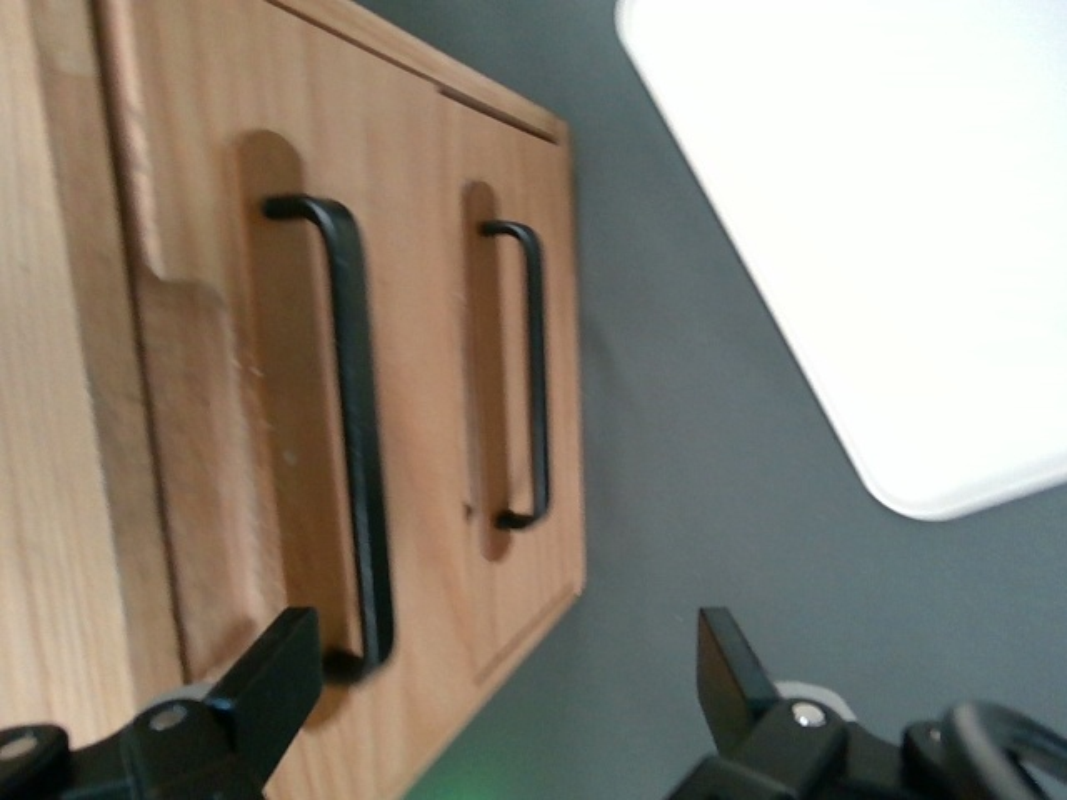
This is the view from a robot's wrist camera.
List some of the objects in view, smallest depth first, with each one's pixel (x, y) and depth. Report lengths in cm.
wooden cabinet: [227, 507], 20.2 cm
white rectangular board: [889, 177], 36.9 cm

